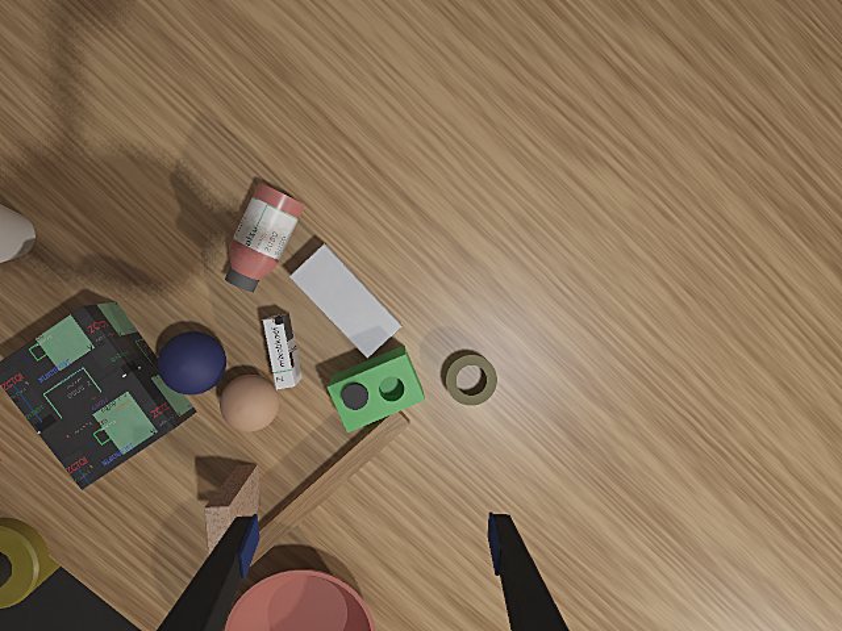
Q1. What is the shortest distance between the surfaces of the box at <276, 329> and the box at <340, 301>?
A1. Around 3.2 centimeters.

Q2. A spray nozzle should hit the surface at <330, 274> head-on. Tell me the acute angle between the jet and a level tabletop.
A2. Around 90°.

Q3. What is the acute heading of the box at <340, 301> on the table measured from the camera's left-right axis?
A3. Around 47°.

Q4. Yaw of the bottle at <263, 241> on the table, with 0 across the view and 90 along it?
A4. Around 64°.

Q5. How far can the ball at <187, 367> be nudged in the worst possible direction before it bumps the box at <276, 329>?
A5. Around 4.6 centimeters.

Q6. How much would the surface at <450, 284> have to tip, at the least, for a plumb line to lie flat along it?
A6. Around 90°.

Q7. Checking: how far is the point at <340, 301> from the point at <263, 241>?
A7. Around 9.1 centimeters.

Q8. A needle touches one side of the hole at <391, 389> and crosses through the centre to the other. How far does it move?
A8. Around 2.4 centimeters.

